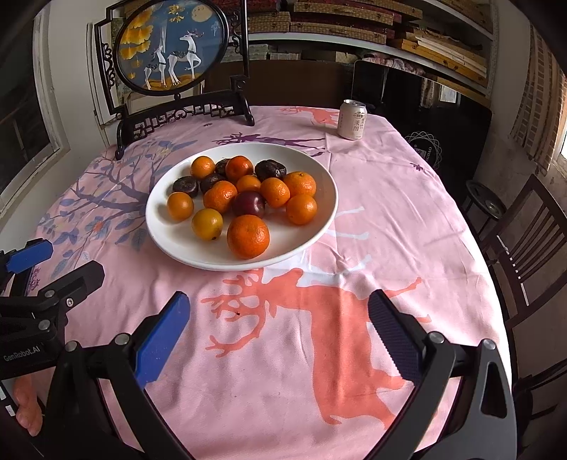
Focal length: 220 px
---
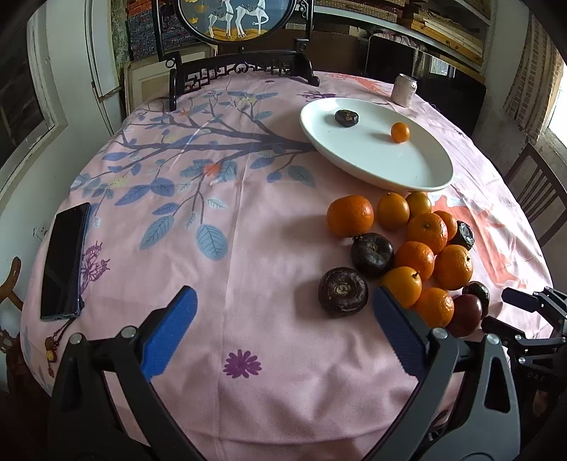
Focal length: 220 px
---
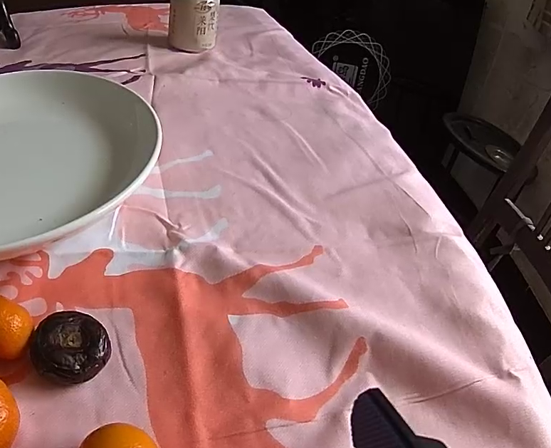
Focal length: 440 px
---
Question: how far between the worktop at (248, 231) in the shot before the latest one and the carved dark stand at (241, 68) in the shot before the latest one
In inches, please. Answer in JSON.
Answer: {"estimate_in": 19.3}

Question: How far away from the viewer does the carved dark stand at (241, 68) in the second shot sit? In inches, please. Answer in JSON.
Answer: {"estimate_in": 17.8}

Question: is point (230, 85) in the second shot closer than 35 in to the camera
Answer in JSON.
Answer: {"estimate": true}

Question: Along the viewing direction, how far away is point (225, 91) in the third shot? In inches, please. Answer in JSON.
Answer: {"estimate_in": 17.9}

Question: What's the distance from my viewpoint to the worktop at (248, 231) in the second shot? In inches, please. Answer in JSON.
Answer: {"estimate_in": 8.0}

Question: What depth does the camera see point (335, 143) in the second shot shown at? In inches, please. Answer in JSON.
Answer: {"estimate_in": 11.6}

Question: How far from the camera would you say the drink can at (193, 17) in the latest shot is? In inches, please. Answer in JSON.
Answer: {"estimate_in": 20.3}

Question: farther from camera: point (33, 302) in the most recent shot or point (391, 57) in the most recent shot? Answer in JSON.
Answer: {"estimate": "point (391, 57) in the most recent shot"}

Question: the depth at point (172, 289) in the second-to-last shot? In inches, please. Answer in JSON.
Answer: {"estimate_in": 6.4}

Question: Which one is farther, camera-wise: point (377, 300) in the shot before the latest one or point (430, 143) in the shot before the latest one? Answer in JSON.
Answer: {"estimate": "point (430, 143) in the shot before the latest one"}

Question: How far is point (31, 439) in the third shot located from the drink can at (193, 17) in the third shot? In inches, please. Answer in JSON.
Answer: {"estimate_in": 20.1}

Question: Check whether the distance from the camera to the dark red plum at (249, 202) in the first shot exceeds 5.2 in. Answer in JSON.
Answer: {"estimate": true}

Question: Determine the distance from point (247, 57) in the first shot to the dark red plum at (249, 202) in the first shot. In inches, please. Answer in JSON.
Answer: {"estimate_in": 18.4}

